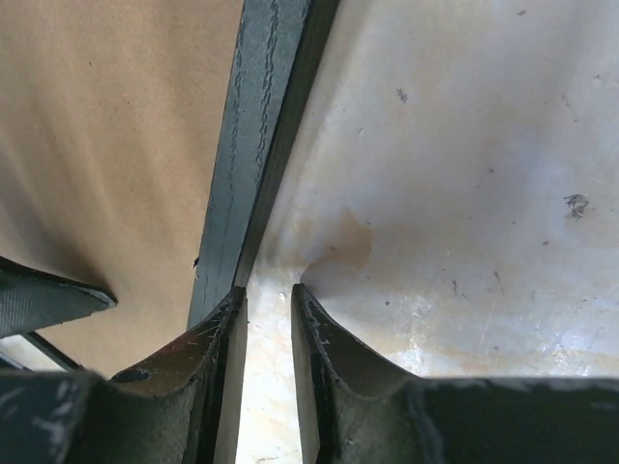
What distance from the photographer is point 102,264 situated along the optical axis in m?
0.21

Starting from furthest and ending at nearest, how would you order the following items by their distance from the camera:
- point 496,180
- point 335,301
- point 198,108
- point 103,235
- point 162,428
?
point 103,235, point 335,301, point 198,108, point 496,180, point 162,428

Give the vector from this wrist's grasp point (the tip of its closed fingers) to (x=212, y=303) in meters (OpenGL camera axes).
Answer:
(-0.025, -0.007, -0.020)

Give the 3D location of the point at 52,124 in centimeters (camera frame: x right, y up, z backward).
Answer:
(-10.5, 4.4, -16.3)

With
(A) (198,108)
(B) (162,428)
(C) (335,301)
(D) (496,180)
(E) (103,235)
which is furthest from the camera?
(E) (103,235)

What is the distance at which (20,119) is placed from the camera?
0.564 feet

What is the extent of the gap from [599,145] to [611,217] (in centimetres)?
1.7

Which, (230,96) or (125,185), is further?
(125,185)

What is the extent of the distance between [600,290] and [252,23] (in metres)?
0.10

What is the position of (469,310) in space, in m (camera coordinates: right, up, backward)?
(0.045, -0.022, -0.122)

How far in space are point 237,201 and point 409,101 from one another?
0.06 metres

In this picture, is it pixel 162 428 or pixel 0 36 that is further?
pixel 0 36

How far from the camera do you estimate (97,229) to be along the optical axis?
191 millimetres

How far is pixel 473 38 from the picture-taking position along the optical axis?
0.09 meters

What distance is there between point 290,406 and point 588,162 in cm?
16.3

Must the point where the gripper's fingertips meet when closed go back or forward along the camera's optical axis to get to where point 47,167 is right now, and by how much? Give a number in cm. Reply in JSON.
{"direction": "forward", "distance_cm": 3.4}

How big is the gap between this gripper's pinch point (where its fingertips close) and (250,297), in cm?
2.1

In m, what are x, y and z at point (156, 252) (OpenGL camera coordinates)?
(-0.067, -0.009, -0.177)

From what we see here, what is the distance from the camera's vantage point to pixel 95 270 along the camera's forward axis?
21.4 centimetres

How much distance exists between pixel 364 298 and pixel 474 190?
0.05 m

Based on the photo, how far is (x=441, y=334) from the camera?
0.431 feet

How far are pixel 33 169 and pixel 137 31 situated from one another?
0.11 metres

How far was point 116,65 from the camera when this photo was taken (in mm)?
130

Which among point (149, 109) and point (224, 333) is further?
point (149, 109)

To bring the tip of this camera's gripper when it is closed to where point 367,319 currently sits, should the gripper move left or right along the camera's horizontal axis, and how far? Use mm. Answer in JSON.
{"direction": "right", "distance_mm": 34}

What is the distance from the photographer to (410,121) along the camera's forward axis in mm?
99

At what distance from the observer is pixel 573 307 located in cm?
10.7
